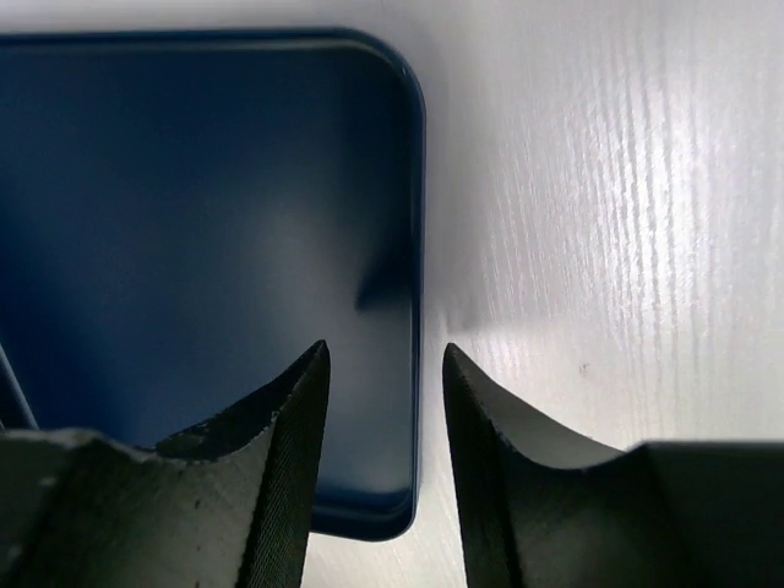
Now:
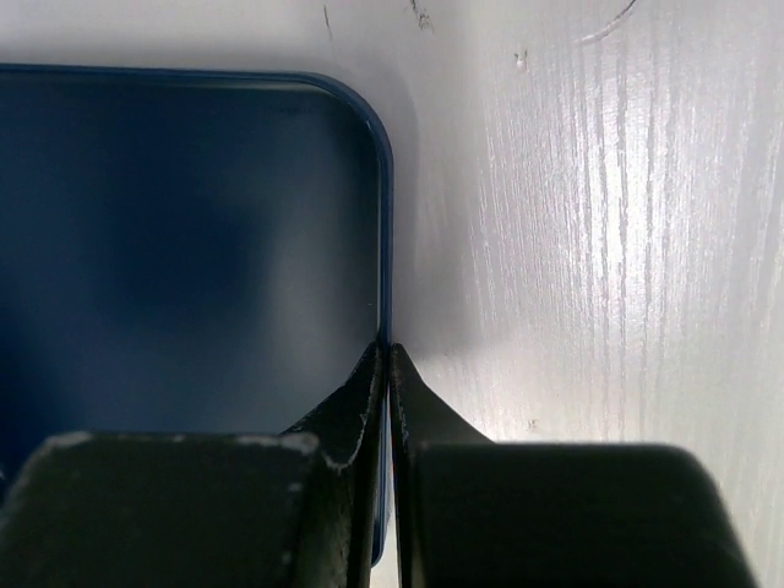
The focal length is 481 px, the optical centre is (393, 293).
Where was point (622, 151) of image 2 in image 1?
[664, 72]
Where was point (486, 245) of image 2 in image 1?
[531, 180]
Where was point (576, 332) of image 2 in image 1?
[624, 266]
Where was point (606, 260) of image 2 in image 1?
[652, 187]
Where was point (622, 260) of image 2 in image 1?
[669, 186]
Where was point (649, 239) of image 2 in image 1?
[695, 162]
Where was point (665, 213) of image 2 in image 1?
[711, 133]
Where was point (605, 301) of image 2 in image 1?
[653, 231]
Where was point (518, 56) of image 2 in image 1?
out of view
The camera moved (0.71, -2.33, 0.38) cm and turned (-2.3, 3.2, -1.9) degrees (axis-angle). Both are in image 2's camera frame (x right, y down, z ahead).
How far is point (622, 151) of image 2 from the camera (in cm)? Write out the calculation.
Match in image 1: (664, 72)
Lens distortion: small
Without the rotation = (664, 72) rotated by (2.3, -3.2, 1.9) degrees = (642, 64)
Shift in y = 64 − 151 = -87 px
Pixels from centre = 64 − 293 = -229 px
Depth = (focal length × move down − pixels from centre × move ahead) ÷ shift = (481 × (-2.33) − (-229) × 0.38) ÷ (-87) = (-1120.73 − (-87.02)) ÷ (-87) = -1033.71 ÷ (-87) = 11.9 cm
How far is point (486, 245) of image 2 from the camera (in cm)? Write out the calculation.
Match in image 1: (531, 180)
Lens distortion: small
Without the rotation = (531, 180) rotated by (2.3, -3.2, 1.9) degrees = (508, 165)
Shift in y = 165 − 245 = -80 px
Pixels from centre = 165 − 293 = -128 px
Depth = (focal length × move down − pixels from centre × move ahead) ÷ shift = (481 × (-2.33) − (-128) × 0.38) ÷ (-80) = (-1120.73 − (-48.64)) ÷ (-80) = -1072.09 ÷ (-80) = 13.4 cm
